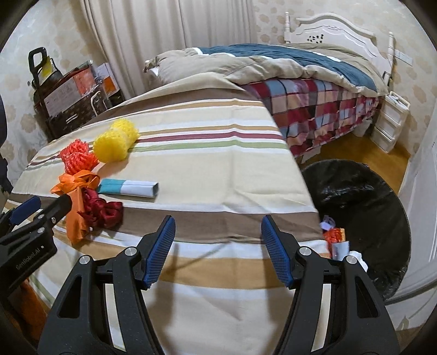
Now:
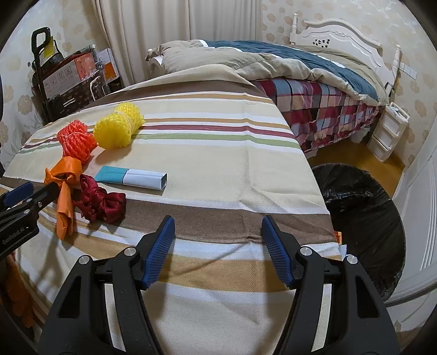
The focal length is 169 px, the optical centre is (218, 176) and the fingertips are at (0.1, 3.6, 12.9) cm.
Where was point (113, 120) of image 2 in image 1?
[109, 136]
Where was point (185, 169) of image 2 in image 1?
[176, 177]
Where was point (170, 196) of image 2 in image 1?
[162, 203]
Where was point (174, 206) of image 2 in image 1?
[165, 211]
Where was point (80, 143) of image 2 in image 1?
[80, 163]
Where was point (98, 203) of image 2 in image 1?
[99, 211]
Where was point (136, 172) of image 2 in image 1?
[131, 183]
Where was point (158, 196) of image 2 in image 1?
[151, 203]
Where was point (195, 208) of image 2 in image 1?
[183, 212]
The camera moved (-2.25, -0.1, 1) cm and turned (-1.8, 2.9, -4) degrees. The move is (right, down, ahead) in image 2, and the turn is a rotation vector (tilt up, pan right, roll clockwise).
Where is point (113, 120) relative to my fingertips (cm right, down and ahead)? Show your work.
In image 1: (109, 136)
Lens distortion: too large to triangulate
Estimated depth ≈ 16.4 cm
Right of the camera ≈ -12.5 cm
Down from the camera ≈ -6.7 cm
From the fingertips = (right, down, depth) - fingertips = (-12.5, -6.7, 16.4) - (0.1, 3.6, 12.9) = (-12.6, -10.3, 3.5) cm
Between the fingers? no
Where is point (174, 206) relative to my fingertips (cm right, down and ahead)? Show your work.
In image 1: (165, 211)
Lens distortion: too large to triangulate
Estimated depth ≈ 13.9 cm
Right of the camera ≈ -3.7 cm
Down from the camera ≈ 2.6 cm
From the fingertips = (right, down, depth) - fingertips = (-3.7, 2.6, 13.9) - (0.1, 3.6, 12.9) = (-3.8, -1.0, 1.0) cm
Between the fingers? maybe
